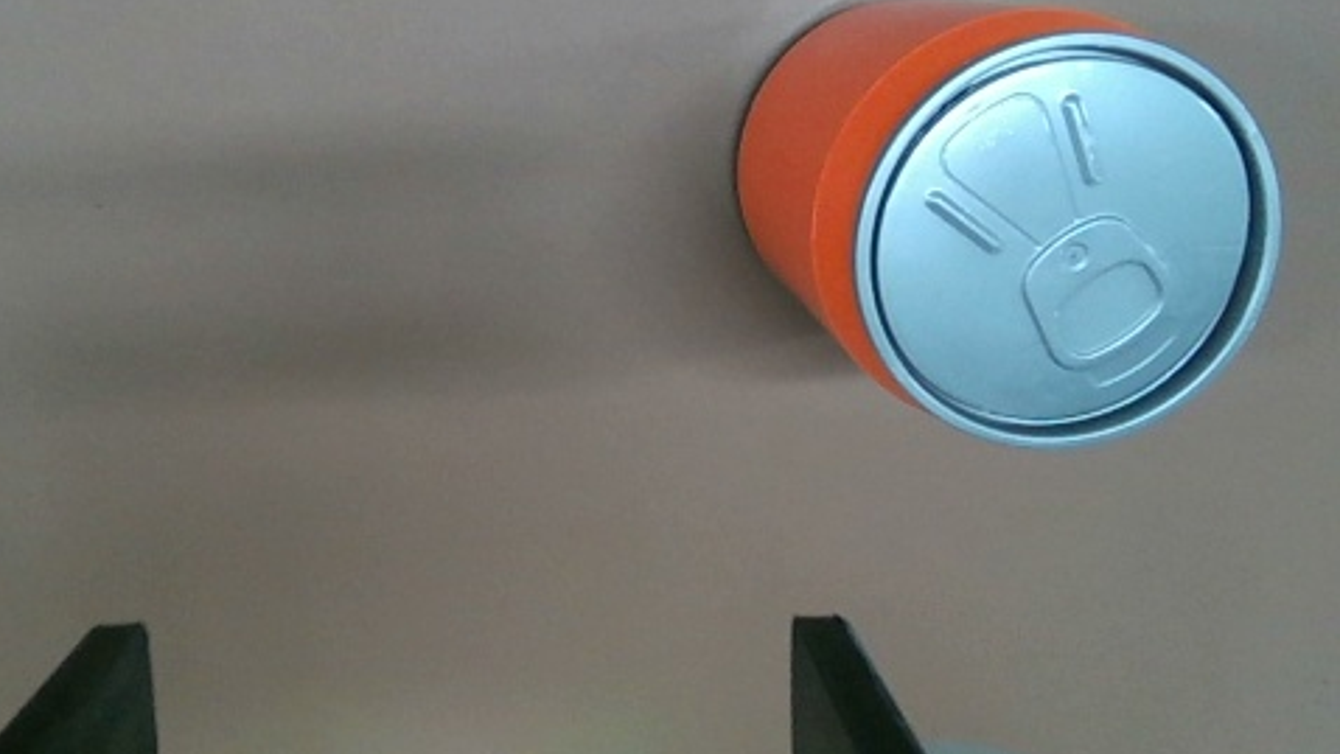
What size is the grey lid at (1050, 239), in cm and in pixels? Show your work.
Physical span ≈ 16.3 cm
Edges: (859, 239), (1276, 239)
Span in pixels = 1276 - 859 = 417 px
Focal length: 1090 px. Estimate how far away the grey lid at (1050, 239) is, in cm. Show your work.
Depth = focal length × physical span / span in pixels = 1090 × 16.3 / 417 = 42.6 cm
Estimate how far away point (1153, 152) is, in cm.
41.1
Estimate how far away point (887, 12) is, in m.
0.527
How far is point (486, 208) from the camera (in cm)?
61.9
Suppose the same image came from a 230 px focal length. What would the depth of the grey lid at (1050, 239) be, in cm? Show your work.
Depth = focal length × physical span / span in pixels = 230 × 16.3 / 417 = 9.0 cm
